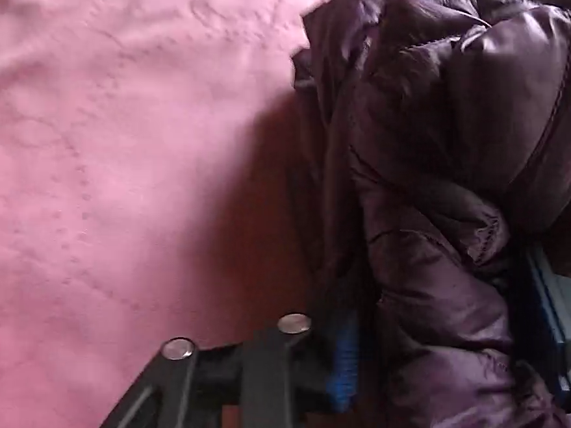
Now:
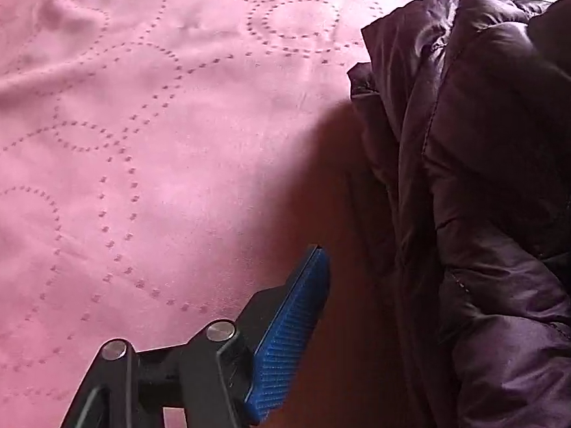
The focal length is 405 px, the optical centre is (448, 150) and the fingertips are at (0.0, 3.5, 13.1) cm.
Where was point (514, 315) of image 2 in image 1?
[442, 344]
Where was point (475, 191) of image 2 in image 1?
[405, 204]
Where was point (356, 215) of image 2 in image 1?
[295, 211]
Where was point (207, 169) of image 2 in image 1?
[151, 163]
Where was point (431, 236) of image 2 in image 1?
[358, 251]
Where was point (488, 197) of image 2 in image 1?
[419, 210]
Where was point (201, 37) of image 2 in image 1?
[145, 20]
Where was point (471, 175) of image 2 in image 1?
[398, 190]
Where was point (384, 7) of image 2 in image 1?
out of view
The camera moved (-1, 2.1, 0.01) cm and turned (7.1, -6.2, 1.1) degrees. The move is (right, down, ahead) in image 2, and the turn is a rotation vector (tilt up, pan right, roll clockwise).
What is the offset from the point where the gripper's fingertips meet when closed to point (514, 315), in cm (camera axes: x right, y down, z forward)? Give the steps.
Match in image 1: (442, 344)
Lens distortion: noticeable, but triangulation still works here
With the camera's turn undone = (442, 344) rotated by (-7.1, 6.2, -1.1) degrees = (492, 411)
Shift in y = 411 - 315 = 96 px
Pixels from centre = 411 - 150 = 261 px
Depth = (focal length * move down - pixels from centre * move ahead) / shift = (405 * 2.1 - 261 * 0.01) / 96 = (850.5 - 2.61) / 96 = 847.89 / 96 = 8.8 cm
Right of the camera: about 1.5 cm
Down from the camera: about 3.9 cm
Offset = (right, down, depth) - fingertips = (1.5, 3.9, 8.8) - (0.0, 3.5, 13.1) = (1.5, 0.4, -4.3) cm
Between the fingers? maybe
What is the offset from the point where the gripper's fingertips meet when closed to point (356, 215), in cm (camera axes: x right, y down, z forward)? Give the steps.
Match in image 1: (295, 211)
Lens distortion: small
With the camera's turn undone = (295, 211) rotated by (-7.1, 6.2, -1.1) degrees = (342, 263)
Shift in y = 263 - 215 = 48 px
Pixels from centre = 263 - 150 = 113 px
Depth = (focal length * move down - pixels from centre * move ahead) / shift = (405 * 2.1 - 113 * 0.01) / 48 = (850.5 - 1.13) / 48 = 849.37 / 48 = 17.7 cm
Right of the camera: about -4.1 cm
Down from the camera: about 3.0 cm
Offset = (right, down, depth) - fingertips = (-4.1, 3.0, 17.7) - (0.0, 3.5, 13.1) = (-4.1, -0.5, 4.6) cm
Between the fingers? no
